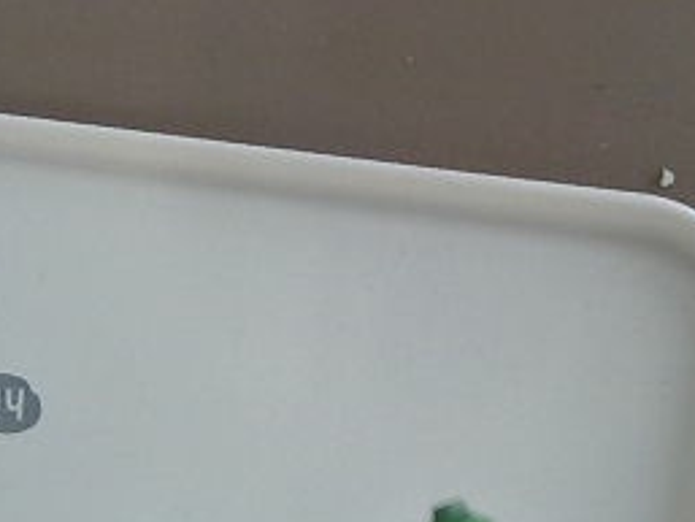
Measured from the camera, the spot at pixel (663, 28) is 0.305 metres away.
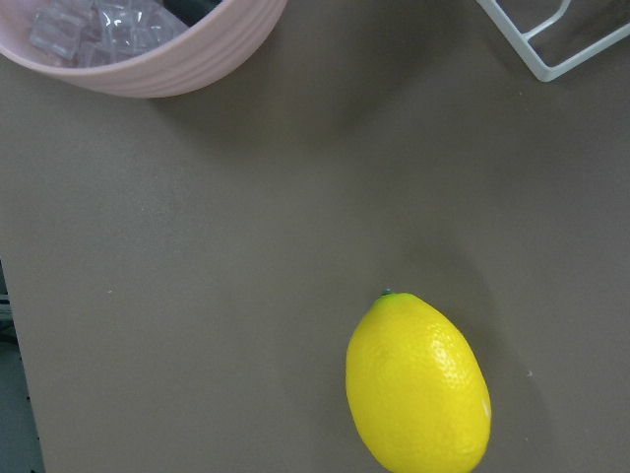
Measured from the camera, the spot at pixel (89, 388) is 0.304 metres away.
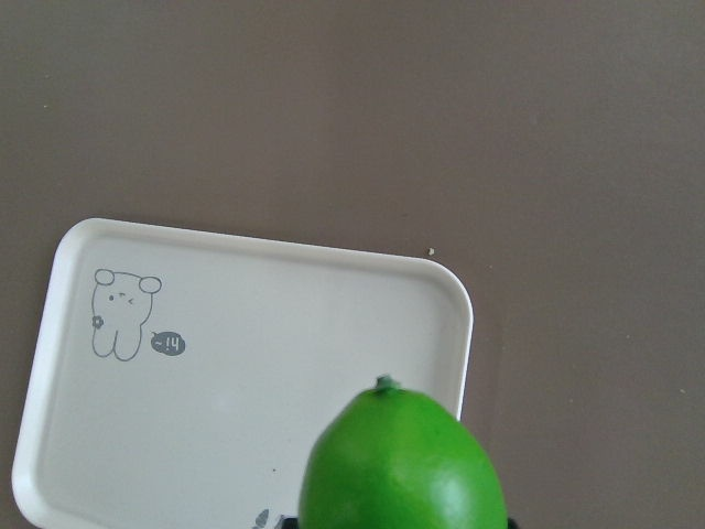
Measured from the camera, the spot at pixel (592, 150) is 0.290 metres away.
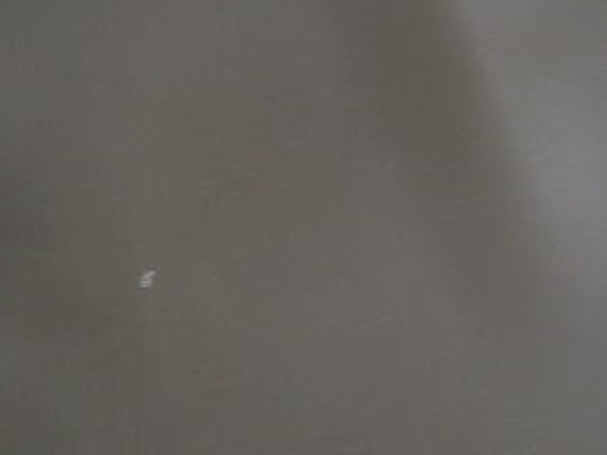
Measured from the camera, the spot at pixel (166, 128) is 0.417 metres away.
